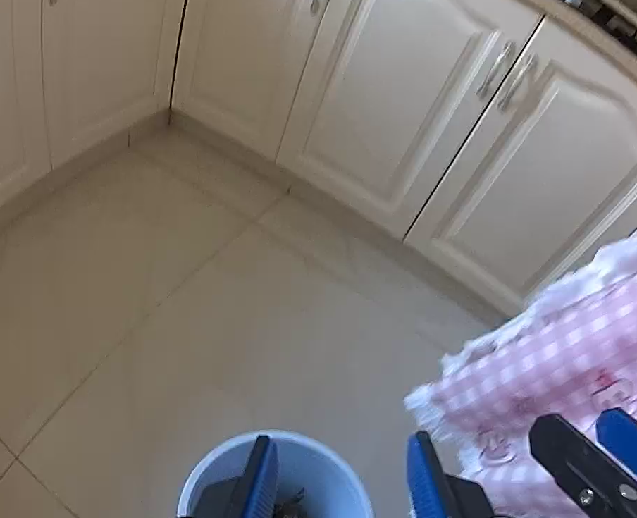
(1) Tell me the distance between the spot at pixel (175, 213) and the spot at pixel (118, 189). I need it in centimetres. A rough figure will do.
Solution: ~19 centimetres
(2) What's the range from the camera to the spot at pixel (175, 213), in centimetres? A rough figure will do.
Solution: ~108 centimetres
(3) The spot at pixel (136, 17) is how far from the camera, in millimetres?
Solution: ~892 millimetres
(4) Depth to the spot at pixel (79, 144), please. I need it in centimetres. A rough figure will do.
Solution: ~100 centimetres
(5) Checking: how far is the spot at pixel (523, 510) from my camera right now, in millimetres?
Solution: ~275 millimetres
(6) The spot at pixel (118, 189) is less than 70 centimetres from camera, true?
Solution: no
